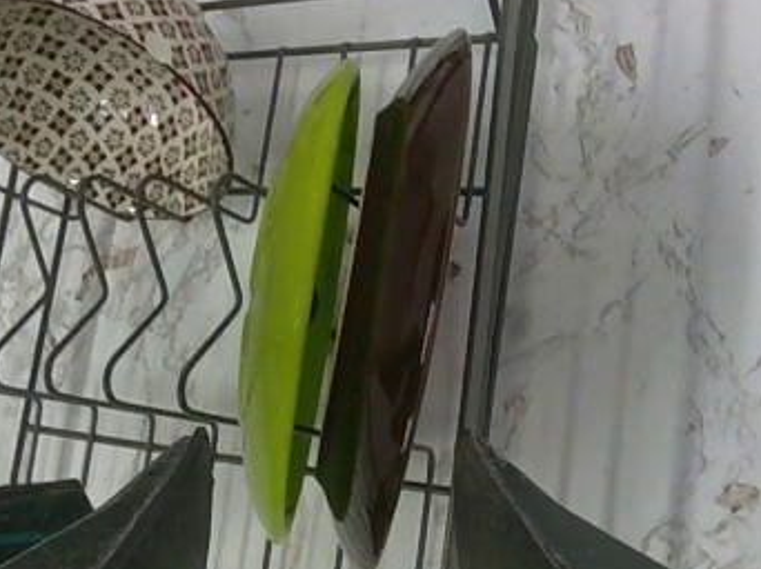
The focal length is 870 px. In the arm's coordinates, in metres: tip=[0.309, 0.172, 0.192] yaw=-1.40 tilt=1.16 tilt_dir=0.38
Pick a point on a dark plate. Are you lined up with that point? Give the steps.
Dark plate: at (419, 141)
Spot straight below the gripper: (552, 507)
Error right in the image ~ 0.003 m
Error up in the image ~ 0.078 m
Image right, in the arm's axes = (cos(yaw), sin(yaw)) = (cos(-1.40), sin(-1.40)) = (0.170, -0.985)
Image up, in the arm's axes = (-sin(yaw), cos(yaw)) = (0.985, 0.170)
Move = error right * image right + error up * image up = 0.003 * (0.170, -0.985) + 0.078 * (0.985, 0.170) = (0.077, 0.010) m
Goal = tip + move = (0.309, 0.172) + (0.077, 0.010) = (0.386, 0.182) m
Length of the move = sqrt(0.077**2 + 0.010**2) = 0.078 m
Lined up (within 0.02 m)? 0.078 >= 0.02, so no
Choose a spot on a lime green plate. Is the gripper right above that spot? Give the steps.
Lime green plate: at (290, 318)
Spot straight below the gripper: (552, 507)
Error right in the image ~ -0.030 m
Error up in the image ~ 0.039 m
Image right, in the arm's axes = (cos(yaw), sin(yaw)) = (cos(-1.40), sin(-1.40)) = (0.170, -0.985)
Image up, in the arm's axes = (-sin(yaw), cos(yaw)) = (0.985, 0.170)
Move = error right * image right + error up * image up = -0.030 * (0.170, -0.985) + 0.039 * (0.985, 0.170) = (0.033, 0.036) m
Goal = tip + move = (0.309, 0.172) + (0.033, 0.036) = (0.342, 0.208) m
Length of the move = sqrt(0.033**2 + 0.036**2) = 0.049 m
Lined up (within 0.02 m)? 0.049 >= 0.02, so no
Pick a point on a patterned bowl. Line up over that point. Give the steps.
Patterned bowl: at (83, 63)
Spot straight below the gripper: (552, 507)
Error right in the image ~ -0.169 m
Error up in the image ~ 0.185 m
Image right, in the arm's axes = (cos(yaw), sin(yaw)) = (cos(-1.40), sin(-1.40)) = (0.170, -0.985)
Image up, in the arm's axes = (-sin(yaw), cos(yaw)) = (0.985, 0.170)
Move = error right * image right + error up * image up = -0.169 * (0.170, -0.985) + 0.185 * (0.985, 0.170) = (0.153, 0.198) m
Goal = tip + move = (0.309, 0.172) + (0.153, 0.198) = (0.462, 0.370) m
Length of the move = sqrt(0.153**2 + 0.198**2) = 0.250 m
Lined up before the move (within 0.02 m)? 0.250 >= 0.02, so no
